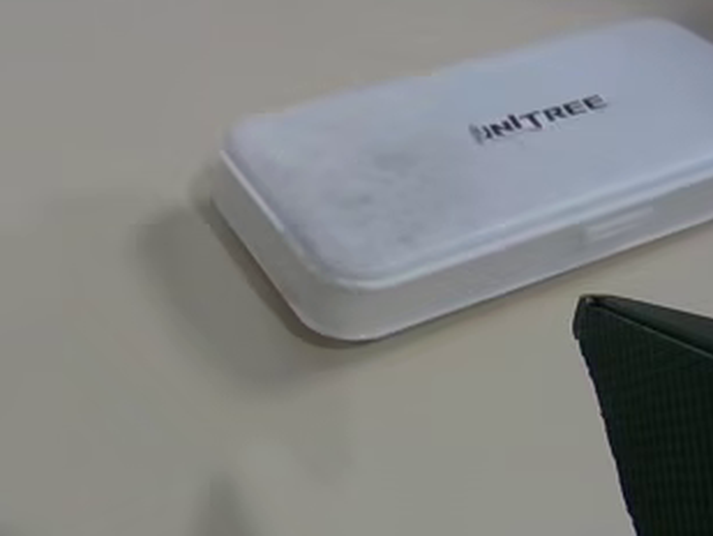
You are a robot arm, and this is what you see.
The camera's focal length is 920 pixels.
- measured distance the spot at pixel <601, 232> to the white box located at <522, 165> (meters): 0.026
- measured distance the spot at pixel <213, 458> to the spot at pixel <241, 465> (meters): 0.006
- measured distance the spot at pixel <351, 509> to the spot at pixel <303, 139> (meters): 0.094
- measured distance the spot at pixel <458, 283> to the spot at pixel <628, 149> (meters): 0.064
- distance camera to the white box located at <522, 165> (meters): 0.235
